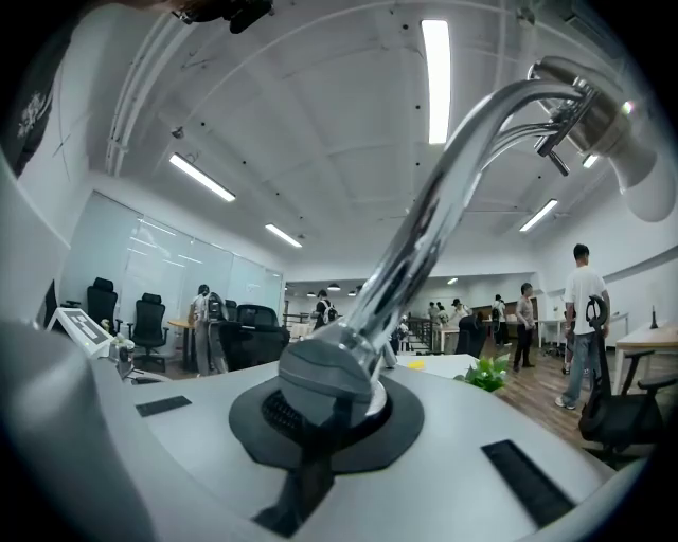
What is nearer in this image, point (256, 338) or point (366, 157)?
point (256, 338)

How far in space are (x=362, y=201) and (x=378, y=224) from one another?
3.376 feet

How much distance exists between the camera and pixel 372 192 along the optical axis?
3.154 m

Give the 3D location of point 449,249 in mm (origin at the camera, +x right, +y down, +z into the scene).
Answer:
(3054, -627, 3808)

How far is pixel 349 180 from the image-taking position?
2.910m

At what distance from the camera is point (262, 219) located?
4.075 metres

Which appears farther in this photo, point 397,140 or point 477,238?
point 477,238

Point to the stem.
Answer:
(331,383)

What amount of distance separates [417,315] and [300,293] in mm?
3819

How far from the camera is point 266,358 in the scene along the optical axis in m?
1.001

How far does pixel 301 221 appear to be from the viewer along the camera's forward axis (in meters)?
4.324

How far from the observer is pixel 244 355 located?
0.966 metres

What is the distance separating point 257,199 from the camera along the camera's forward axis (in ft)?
10.660

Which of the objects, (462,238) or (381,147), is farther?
(462,238)

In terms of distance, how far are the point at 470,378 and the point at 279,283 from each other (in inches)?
194.85

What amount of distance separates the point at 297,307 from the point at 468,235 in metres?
5.471

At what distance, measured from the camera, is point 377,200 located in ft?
11.143

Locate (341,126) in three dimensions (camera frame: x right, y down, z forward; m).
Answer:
(0.065, -2.138, 1.864)
